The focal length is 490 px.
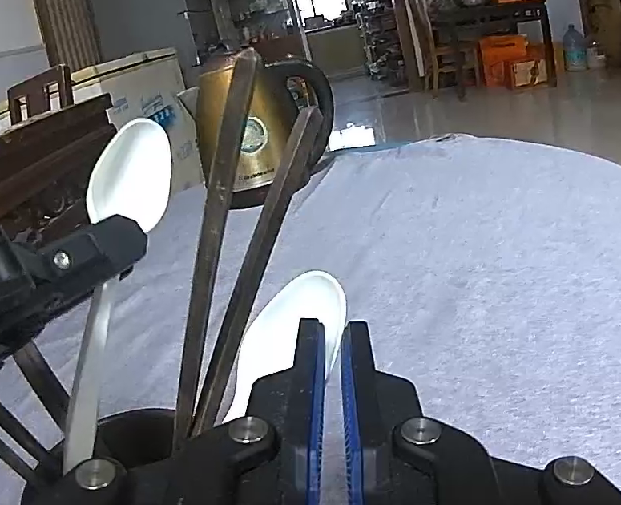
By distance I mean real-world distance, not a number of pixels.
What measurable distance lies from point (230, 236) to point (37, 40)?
2.312 metres

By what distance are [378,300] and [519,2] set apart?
3.866 m

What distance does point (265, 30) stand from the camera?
4.272m

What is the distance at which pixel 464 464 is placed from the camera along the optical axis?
7.0 cm

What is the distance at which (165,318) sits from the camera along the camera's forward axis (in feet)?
1.485

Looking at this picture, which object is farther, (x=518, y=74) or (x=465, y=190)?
(x=518, y=74)

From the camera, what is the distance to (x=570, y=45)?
12.760 ft

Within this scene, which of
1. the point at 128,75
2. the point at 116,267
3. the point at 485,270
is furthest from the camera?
the point at 128,75

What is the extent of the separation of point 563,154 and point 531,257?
0.275 m

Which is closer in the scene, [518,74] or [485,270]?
[485,270]

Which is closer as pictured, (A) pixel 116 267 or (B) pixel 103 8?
(A) pixel 116 267

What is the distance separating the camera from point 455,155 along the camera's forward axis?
0.676 meters

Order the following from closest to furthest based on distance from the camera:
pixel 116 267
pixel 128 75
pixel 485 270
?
pixel 116 267 → pixel 485 270 → pixel 128 75

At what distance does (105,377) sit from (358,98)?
4.290 meters

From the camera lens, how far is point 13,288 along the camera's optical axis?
0.319ft

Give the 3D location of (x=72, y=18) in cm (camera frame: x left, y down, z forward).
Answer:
(144.5, -136.1, 245.7)

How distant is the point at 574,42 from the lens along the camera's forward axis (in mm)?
3872

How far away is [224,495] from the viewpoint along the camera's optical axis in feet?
0.217

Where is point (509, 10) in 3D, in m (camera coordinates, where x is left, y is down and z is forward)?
(-1.591, -1.904, 3.366)

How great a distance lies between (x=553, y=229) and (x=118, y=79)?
1.823 metres

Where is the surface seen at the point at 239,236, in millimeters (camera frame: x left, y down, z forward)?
(85, -19, 590)

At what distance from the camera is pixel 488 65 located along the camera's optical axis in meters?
3.781

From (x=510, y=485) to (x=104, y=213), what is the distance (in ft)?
0.484
